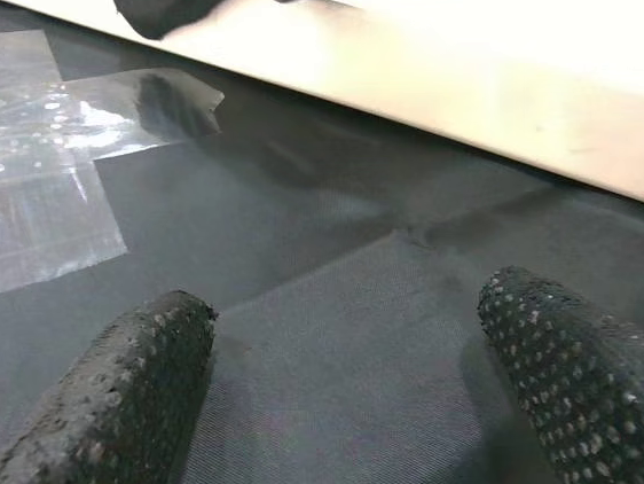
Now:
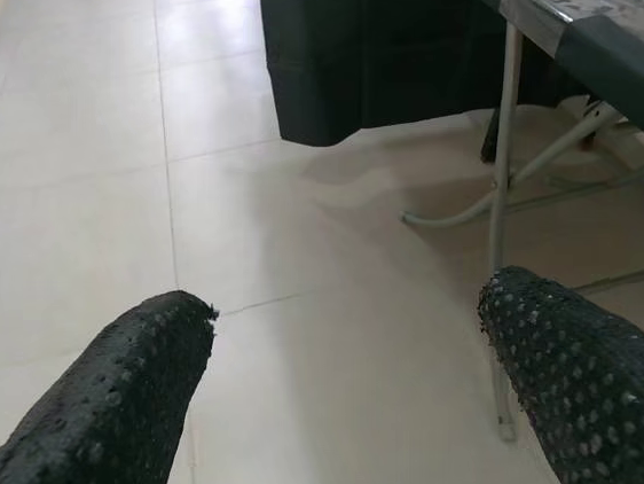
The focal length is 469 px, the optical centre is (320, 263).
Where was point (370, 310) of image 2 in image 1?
hidden
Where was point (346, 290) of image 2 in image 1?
hidden
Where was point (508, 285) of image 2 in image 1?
on the gripper
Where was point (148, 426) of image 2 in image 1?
on the gripper
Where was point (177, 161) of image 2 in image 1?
out of view
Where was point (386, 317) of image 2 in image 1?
hidden
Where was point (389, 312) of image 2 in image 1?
hidden
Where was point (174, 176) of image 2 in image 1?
out of view
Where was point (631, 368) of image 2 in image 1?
on the gripper
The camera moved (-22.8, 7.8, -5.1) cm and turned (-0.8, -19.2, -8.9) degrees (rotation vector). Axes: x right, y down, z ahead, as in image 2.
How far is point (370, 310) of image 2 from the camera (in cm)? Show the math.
Same point in image 1: hidden, so can't triangulate
Depth ≈ 96.4 cm
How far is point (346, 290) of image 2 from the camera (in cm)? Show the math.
Same point in image 1: hidden, so can't triangulate
Depth ≈ 99.9 cm
